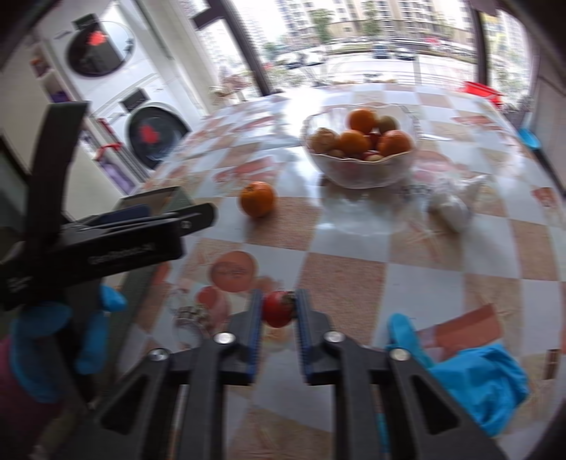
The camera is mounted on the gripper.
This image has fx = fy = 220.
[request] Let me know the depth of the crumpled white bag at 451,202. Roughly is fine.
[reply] 0.12 m
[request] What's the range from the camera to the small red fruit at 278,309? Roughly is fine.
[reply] 0.11 m
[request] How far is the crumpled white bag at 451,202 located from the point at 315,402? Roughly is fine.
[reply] 0.17 m
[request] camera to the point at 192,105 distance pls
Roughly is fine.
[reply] 1.56 m
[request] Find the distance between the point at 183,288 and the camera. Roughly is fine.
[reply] 0.21 m
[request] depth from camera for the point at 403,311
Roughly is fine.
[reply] 0.13 m
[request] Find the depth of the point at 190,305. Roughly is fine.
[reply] 0.19 m
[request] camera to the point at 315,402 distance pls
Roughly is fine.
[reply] 0.11 m
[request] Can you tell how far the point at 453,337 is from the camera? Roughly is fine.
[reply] 0.10 m
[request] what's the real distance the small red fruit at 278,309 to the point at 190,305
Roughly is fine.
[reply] 0.12 m
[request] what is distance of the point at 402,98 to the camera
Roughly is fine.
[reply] 0.29 m
